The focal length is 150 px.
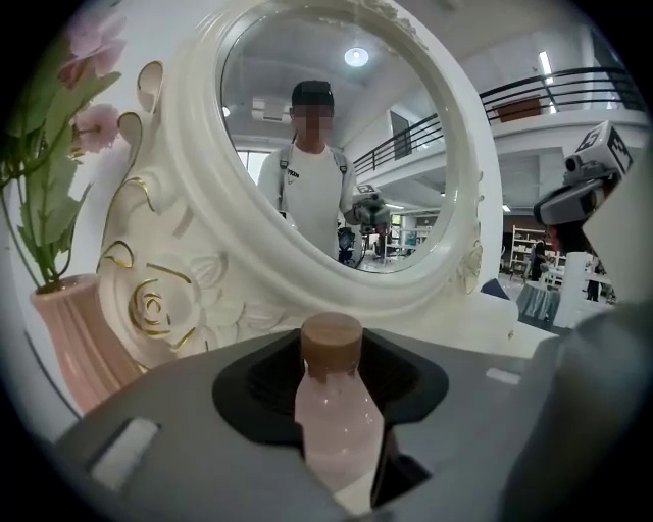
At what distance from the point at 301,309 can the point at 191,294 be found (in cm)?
9.2

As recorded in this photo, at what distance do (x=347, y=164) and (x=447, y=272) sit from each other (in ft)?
2.160

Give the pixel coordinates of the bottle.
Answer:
[337, 423]

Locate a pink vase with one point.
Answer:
(77, 342)

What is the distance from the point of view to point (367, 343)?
7.9 cm

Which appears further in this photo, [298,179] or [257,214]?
[298,179]

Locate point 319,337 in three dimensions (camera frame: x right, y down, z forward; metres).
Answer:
(-0.005, 0.043, 0.078)

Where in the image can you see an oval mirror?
(195, 204)

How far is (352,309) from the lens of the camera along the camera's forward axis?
5.68 inches

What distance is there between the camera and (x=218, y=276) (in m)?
0.103

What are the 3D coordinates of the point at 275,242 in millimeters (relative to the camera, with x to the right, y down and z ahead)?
(-42, -14, 117)

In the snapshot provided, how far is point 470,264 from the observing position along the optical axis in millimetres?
272

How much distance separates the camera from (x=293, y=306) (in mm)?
129

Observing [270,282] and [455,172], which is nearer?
[270,282]

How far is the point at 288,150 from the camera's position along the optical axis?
0.564 m

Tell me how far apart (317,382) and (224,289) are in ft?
0.313

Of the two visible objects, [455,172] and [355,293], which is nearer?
[355,293]

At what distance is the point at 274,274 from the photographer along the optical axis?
11.9 centimetres

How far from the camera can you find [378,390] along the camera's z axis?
6.5 cm
